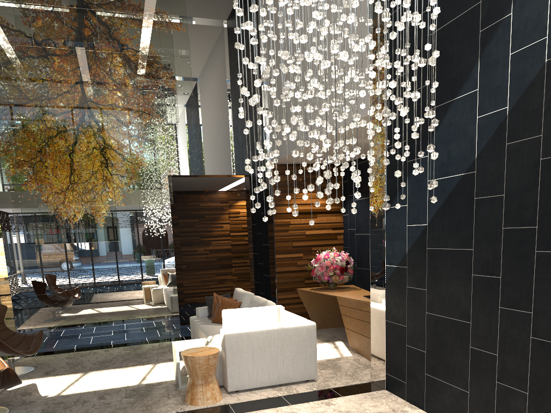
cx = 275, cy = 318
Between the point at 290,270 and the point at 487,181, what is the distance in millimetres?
4906

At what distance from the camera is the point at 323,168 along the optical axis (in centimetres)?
343

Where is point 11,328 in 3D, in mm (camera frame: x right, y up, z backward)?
(-5416, -213, -9501)

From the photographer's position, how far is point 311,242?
26.4 feet

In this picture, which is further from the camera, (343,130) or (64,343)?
(64,343)

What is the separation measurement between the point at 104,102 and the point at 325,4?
5.39m

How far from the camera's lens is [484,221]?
3.32 m

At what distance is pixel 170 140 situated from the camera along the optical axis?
8.37 meters

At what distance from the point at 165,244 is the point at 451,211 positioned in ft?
19.9

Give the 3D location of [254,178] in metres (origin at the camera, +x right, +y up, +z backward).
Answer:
(-0.38, 2.57, -8.58)

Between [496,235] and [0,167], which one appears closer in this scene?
[496,235]

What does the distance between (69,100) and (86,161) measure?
887 mm

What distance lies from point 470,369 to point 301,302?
4.75 meters

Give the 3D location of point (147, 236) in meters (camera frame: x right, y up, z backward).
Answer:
(-2.35, 1.49, -8.50)

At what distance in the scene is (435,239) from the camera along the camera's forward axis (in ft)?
12.6

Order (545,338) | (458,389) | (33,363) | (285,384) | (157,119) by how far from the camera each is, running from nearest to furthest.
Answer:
(545,338), (458,389), (285,384), (33,363), (157,119)

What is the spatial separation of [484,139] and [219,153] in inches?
246

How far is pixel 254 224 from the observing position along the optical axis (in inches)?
349

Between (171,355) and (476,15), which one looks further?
(171,355)

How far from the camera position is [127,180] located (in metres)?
7.39

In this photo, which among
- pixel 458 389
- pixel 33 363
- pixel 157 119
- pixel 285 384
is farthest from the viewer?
pixel 157 119

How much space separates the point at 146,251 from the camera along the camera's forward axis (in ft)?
28.0

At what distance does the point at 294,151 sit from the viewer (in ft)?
9.07
